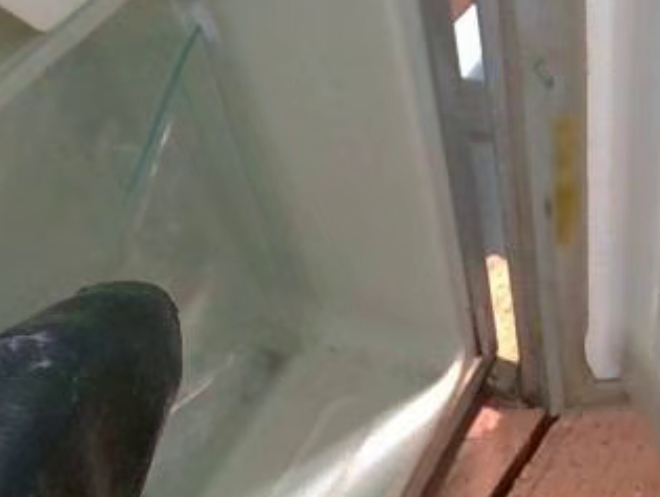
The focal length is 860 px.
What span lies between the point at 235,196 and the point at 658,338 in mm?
186

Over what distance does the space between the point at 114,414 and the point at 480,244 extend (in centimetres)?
29.6

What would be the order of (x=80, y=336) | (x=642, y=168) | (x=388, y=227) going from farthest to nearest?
(x=388, y=227) > (x=642, y=168) > (x=80, y=336)

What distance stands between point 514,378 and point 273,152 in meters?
0.17

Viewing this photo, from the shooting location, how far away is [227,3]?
0.32m

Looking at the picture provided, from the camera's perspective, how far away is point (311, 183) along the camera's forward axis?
1.241ft

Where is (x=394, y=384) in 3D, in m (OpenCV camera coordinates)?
(0.032, 0.066, 0.410)

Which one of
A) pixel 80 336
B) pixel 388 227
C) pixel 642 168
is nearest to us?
pixel 80 336

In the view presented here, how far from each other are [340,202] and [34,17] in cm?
15.8

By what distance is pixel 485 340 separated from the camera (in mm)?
409

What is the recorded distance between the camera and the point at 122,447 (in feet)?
0.27

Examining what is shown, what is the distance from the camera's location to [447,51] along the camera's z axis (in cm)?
29.3

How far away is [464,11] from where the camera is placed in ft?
0.91

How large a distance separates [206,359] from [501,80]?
19.1cm

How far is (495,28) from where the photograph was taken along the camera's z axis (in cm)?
27.5

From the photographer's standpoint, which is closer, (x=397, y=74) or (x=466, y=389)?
(x=397, y=74)

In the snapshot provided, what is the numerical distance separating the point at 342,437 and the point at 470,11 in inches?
8.16

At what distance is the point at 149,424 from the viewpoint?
92 mm

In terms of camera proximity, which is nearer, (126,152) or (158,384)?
(158,384)

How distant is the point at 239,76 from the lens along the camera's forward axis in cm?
34.5

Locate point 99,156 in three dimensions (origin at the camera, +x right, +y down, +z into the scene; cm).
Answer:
(-8.0, -3.2, 30.4)

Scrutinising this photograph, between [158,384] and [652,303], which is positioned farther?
[652,303]

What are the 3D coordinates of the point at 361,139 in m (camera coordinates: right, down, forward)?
(0.013, -0.043, 0.341)
